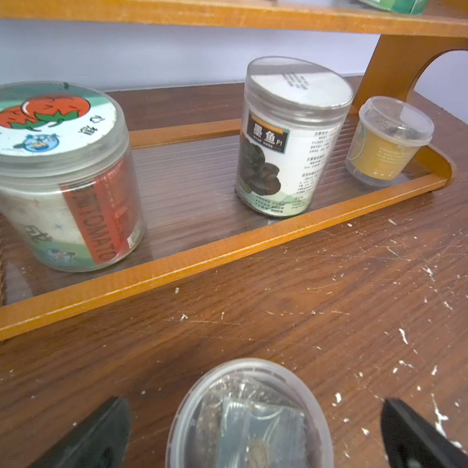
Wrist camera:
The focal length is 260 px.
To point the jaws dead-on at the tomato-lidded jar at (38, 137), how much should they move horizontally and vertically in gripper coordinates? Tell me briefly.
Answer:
It's 4.4 in to the left and 3.0 in up.
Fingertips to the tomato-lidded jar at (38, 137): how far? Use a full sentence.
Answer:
The tomato-lidded jar at (38, 137) is located 6.3 in from the end effector's fingertips.
